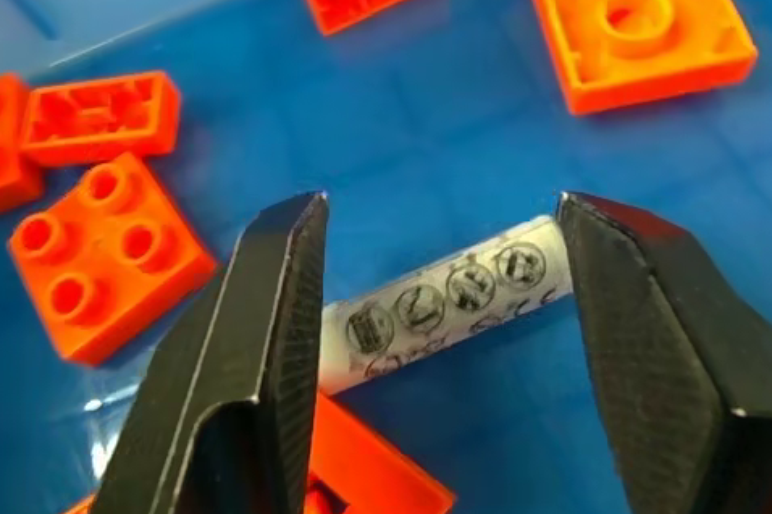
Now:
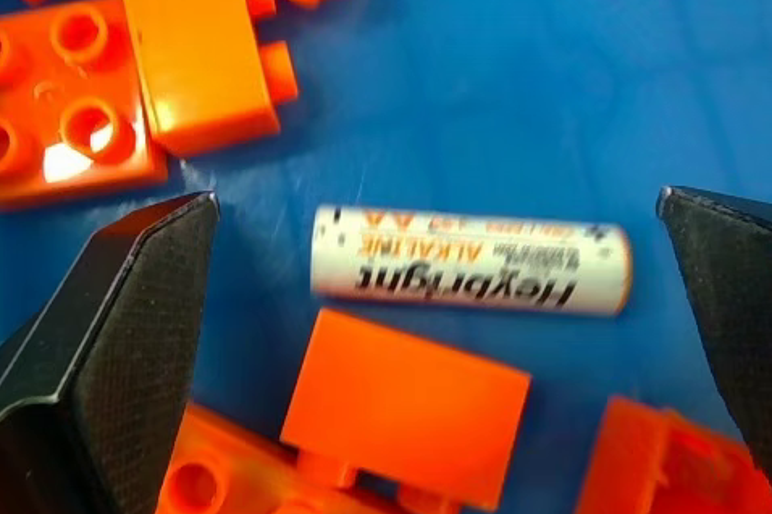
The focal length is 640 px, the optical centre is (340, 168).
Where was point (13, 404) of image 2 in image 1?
on the gripper
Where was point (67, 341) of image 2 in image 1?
on the gripper
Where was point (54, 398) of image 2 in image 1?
on the gripper
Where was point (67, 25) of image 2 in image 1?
moved
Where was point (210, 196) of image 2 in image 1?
moved
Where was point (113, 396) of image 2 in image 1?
on the gripper
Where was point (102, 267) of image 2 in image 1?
on the gripper
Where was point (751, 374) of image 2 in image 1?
on the gripper
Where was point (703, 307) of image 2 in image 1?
on the gripper
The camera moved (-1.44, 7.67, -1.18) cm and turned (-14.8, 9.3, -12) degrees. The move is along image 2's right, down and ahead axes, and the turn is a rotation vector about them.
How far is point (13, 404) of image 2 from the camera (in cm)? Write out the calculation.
In image 1: it moves with the camera, so can't triangulate
Depth by eye: about 5.7 cm
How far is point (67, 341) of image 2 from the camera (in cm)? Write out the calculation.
In image 1: it moves with the camera, so can't triangulate
Depth by eye: about 6.2 cm
